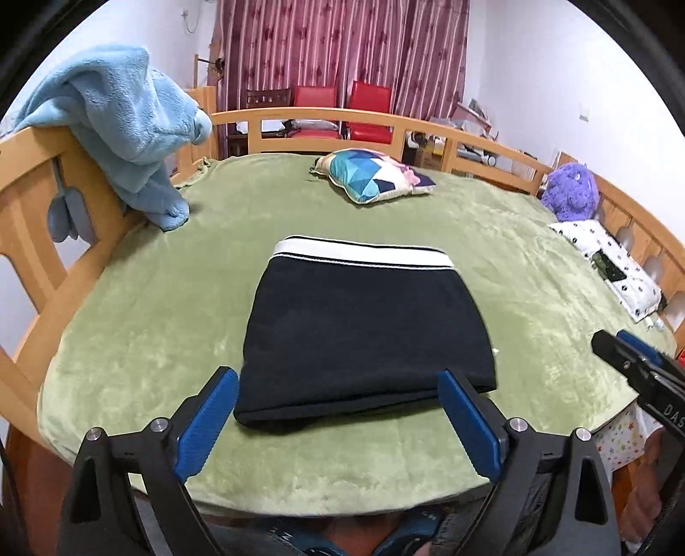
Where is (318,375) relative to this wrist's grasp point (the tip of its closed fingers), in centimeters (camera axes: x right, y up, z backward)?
(-2.0, -4.9, -14.4)

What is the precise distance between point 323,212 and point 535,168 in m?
1.348

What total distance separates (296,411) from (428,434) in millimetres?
161

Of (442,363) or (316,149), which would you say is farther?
(316,149)

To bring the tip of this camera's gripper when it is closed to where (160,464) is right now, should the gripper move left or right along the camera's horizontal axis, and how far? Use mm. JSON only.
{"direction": "left", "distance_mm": 50}

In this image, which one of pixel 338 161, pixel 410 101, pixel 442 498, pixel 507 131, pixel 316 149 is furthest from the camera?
pixel 410 101

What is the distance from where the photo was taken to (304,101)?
174.9 cm

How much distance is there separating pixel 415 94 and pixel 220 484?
9.201 feet

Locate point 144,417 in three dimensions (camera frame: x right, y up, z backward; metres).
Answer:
(-0.241, -0.148, -0.237)

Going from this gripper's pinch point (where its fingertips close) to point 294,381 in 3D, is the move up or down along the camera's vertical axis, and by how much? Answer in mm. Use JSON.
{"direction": "down", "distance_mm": 53}

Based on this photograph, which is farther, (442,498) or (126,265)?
(126,265)

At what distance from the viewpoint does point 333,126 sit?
167.5 cm

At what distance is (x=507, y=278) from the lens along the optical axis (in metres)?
0.541

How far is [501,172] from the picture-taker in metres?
1.135

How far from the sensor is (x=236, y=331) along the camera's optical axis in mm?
366

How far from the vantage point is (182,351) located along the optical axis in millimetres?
325

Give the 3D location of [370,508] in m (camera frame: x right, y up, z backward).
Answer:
(0.036, -0.229, -0.219)

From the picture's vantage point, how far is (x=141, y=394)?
0.259 metres

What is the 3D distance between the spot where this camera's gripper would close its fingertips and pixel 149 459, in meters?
0.097

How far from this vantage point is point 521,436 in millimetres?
61

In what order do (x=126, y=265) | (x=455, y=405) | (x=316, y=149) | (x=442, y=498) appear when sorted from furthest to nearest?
(x=316, y=149)
(x=126, y=265)
(x=442, y=498)
(x=455, y=405)

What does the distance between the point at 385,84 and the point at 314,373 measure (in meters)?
2.535

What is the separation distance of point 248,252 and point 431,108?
2514mm

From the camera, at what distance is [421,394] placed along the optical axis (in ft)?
0.909

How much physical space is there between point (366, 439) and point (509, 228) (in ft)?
2.899

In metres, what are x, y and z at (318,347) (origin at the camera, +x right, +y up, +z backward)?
(-0.023, -0.059, -0.307)

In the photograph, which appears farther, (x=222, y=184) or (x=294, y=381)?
(x=222, y=184)
